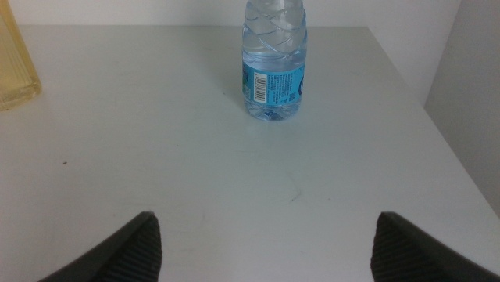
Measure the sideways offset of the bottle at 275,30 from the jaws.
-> 1.6cm right
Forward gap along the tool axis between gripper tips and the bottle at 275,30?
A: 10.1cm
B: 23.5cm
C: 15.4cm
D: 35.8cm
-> B: 23.5cm
